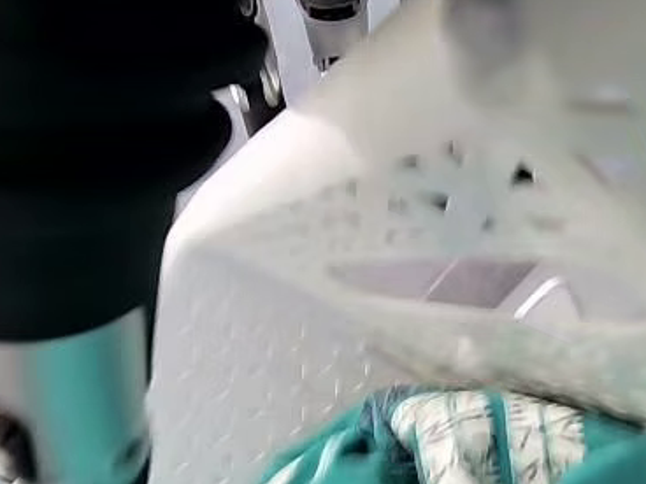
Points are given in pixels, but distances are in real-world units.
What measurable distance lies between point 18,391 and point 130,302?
0.019m

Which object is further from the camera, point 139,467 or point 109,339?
point 139,467

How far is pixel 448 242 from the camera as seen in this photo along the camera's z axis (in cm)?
11.3

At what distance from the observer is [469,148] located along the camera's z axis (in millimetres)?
87

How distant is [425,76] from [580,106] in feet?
0.075

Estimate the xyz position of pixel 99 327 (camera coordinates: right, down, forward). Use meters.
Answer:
(-0.028, 0.011, 0.073)

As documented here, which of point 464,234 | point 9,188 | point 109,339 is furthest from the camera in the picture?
point 464,234

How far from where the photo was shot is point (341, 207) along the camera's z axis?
0.397 feet

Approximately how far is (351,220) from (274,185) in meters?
0.023

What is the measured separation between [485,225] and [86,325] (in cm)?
6.8

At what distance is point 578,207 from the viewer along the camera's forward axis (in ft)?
0.276

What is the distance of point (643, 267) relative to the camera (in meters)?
0.084

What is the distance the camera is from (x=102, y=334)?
0.246ft

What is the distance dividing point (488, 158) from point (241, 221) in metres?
0.087

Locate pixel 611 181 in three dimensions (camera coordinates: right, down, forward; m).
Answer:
(0.041, -0.009, 0.076)

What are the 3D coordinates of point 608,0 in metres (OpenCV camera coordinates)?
(0.031, -0.026, 0.058)

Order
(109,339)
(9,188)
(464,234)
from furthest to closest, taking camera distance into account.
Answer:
1. (464,234)
2. (109,339)
3. (9,188)

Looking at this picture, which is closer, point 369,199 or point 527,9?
point 527,9

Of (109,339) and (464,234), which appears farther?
(464,234)

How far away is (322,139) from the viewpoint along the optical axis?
110 millimetres

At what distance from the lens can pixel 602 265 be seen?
0.091m

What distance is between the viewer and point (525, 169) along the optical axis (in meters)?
0.083
